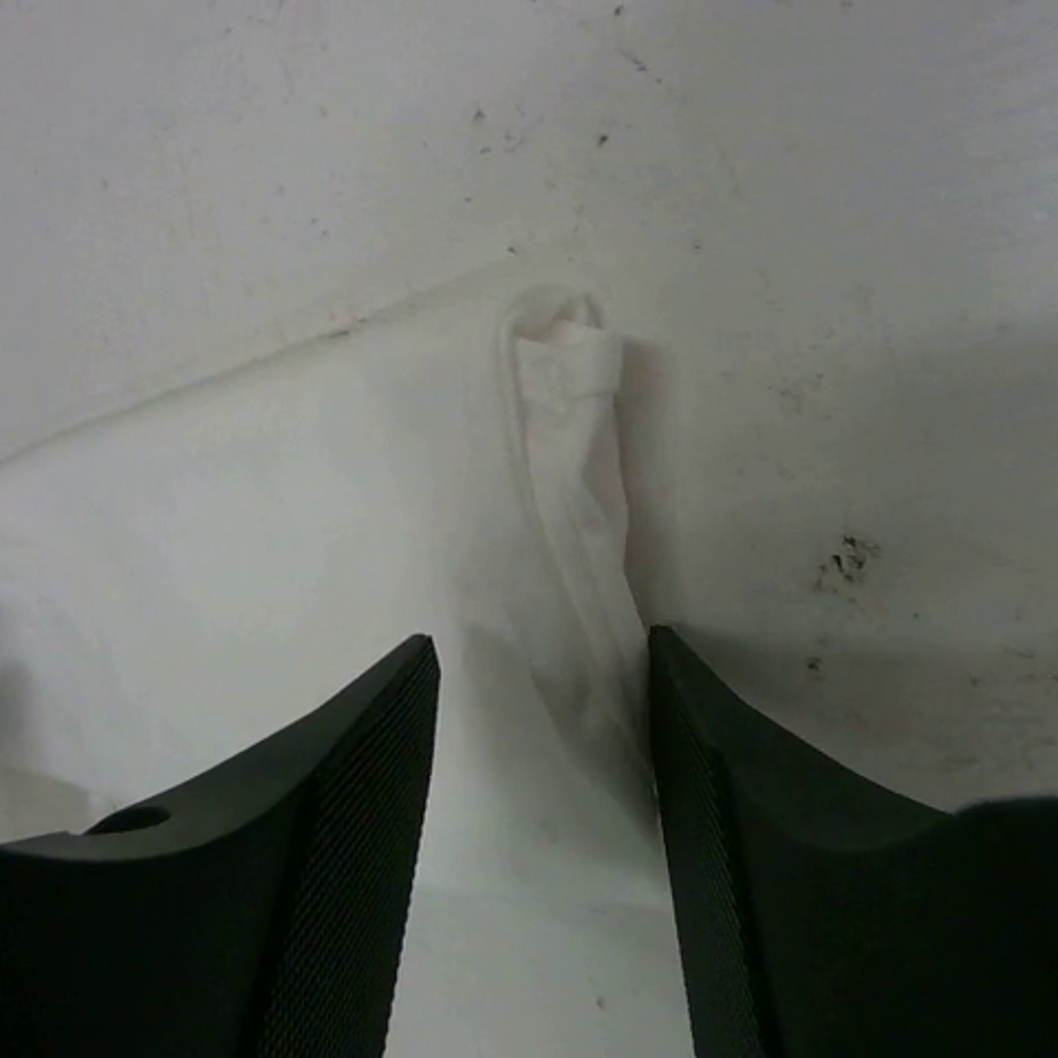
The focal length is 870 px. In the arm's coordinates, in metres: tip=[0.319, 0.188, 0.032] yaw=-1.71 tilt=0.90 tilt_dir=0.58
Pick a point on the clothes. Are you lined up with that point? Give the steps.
Clothes: pixel (239, 532)
Going straight down, the gripper lands at: (556, 642)
Gap right in the image ≈ -0.100 m
Gap up in the image ≈ 0.006 m
Image right, in the arm's axes = (cos(yaw), sin(yaw)) = (cos(-1.71), sin(-1.71)) = (-0.139, -0.990)
Image up, in the arm's axes = (-sin(yaw), cos(yaw)) = (0.990, -0.139)
Move = gap right × image right + gap up × image up = -0.100 × (-0.139, -0.990) + 0.006 × (0.990, -0.139) = (0.020, 0.098) m
New position = tip + move = (0.319, 0.188) + (0.020, 0.098) = (0.339, 0.286) m
Distance to move = √(0.020² + 0.098²) = 0.100 m
Lined up (within 0.02 m)? 0.100 ≥ 0.02, so no
